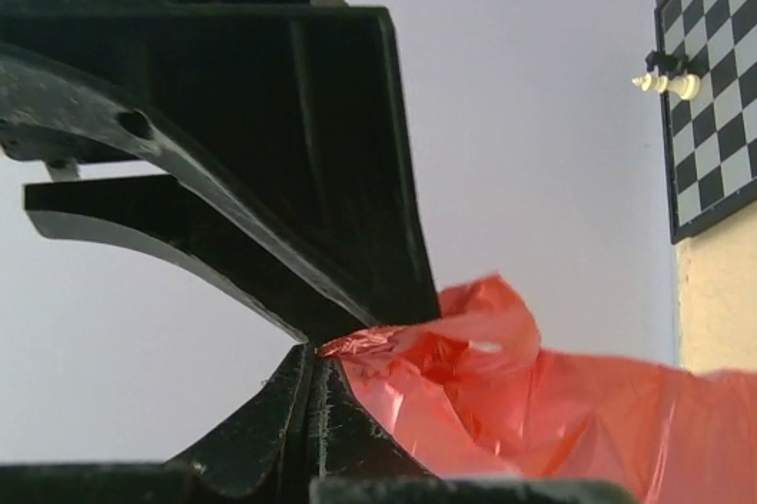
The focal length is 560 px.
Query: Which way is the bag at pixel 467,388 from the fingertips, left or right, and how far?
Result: About 4.3 centimetres to the right.
